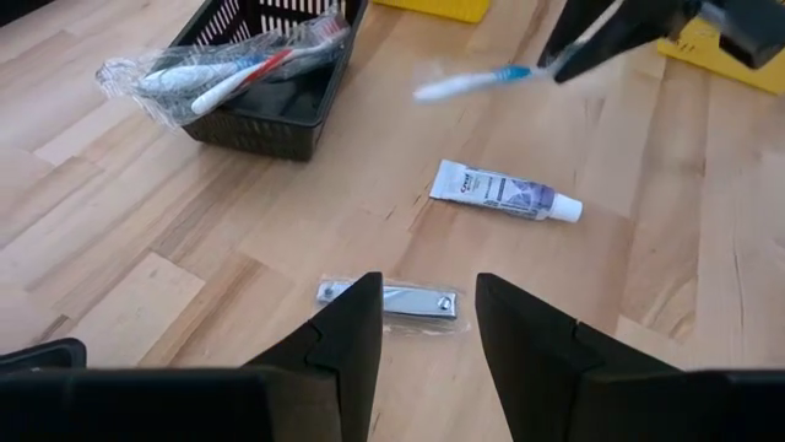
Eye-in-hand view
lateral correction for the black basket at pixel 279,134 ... left
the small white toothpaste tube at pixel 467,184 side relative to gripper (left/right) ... right
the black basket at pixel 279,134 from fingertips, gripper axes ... left: 84 mm, up: 23 mm and forward: 157 mm
